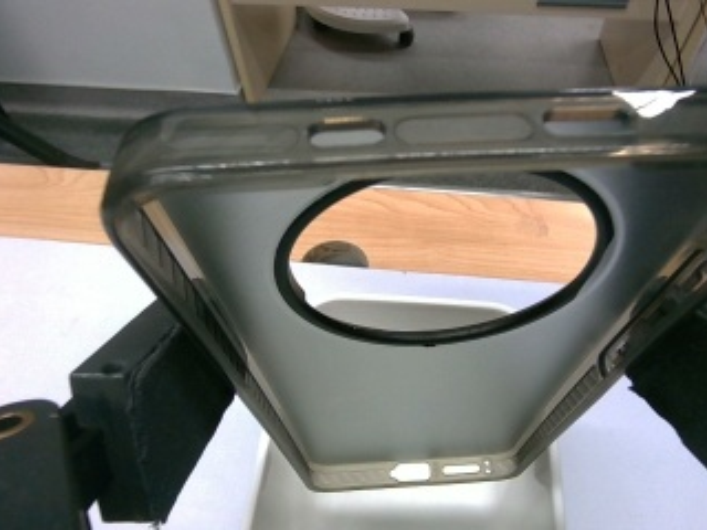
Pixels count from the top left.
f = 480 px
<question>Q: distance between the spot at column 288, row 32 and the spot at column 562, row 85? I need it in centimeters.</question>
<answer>approximately 97.5 centimeters</answer>
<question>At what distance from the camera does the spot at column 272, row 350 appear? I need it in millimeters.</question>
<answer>approximately 82 millimeters</answer>
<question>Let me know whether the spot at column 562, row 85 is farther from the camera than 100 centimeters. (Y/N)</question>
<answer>Y</answer>
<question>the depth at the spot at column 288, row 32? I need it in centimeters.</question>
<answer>approximately 173.9 centimeters</answer>
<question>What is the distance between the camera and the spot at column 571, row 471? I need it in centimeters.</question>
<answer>approximately 23.6 centimeters</answer>
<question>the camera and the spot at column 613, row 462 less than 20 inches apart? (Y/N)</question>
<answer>Y</answer>
